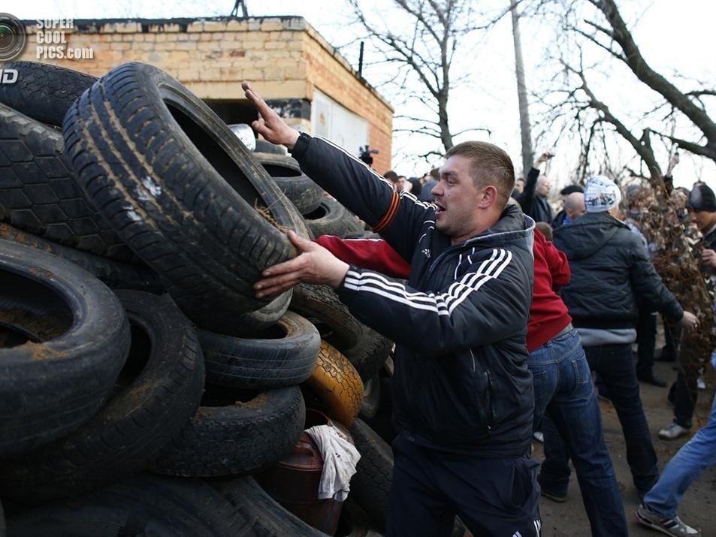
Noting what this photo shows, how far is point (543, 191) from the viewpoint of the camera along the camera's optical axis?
304 inches

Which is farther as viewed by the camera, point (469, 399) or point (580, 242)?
point (580, 242)

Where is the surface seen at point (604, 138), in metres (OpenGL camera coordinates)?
(5.47, 2.89, -13.48)

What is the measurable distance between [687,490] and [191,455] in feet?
14.3

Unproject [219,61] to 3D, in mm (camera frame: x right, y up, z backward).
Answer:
(-2576, 3828, -11133)

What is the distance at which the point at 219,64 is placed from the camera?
11141 millimetres

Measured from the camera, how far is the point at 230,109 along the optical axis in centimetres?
1237

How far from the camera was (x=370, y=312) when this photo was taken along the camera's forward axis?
7.01ft

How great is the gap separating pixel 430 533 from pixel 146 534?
3.92ft

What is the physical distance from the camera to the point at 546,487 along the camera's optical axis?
4856mm

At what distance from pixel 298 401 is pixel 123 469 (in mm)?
1042

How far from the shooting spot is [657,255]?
23.0 ft

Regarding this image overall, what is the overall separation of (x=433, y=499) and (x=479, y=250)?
106 centimetres

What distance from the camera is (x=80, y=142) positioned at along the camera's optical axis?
2.22 meters

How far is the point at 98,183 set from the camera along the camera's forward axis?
216 centimetres

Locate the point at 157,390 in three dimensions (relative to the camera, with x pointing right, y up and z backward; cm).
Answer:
(-81, -50, -243)

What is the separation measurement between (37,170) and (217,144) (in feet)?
2.96

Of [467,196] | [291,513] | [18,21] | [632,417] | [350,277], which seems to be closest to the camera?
[350,277]

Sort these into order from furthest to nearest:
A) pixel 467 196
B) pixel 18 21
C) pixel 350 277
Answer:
1. pixel 18 21
2. pixel 467 196
3. pixel 350 277

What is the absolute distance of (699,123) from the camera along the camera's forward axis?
12.1m

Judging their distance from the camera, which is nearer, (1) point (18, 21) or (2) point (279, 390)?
(2) point (279, 390)

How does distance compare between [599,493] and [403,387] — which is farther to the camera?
[599,493]

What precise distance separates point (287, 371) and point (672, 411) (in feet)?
18.7
